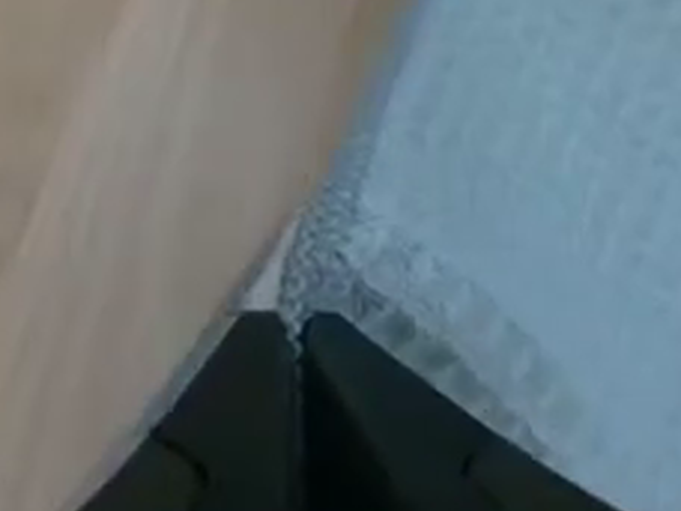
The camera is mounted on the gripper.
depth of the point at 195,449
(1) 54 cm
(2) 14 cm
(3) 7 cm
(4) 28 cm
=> 3
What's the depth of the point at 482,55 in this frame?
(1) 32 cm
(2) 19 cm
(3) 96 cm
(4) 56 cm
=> 2
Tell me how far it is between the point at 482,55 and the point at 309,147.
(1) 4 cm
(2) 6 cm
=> 1
